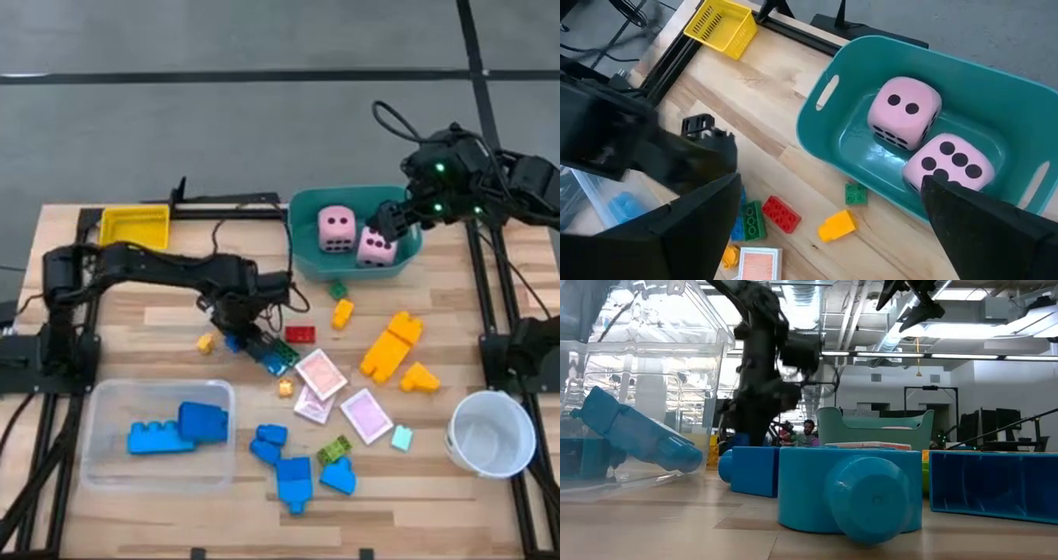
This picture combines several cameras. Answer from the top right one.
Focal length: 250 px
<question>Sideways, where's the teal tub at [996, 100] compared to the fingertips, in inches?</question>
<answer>My estimate is 8.8 in to the right.</answer>
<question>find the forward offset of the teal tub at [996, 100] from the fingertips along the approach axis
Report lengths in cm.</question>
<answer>About 21.5 cm along the axis.</answer>
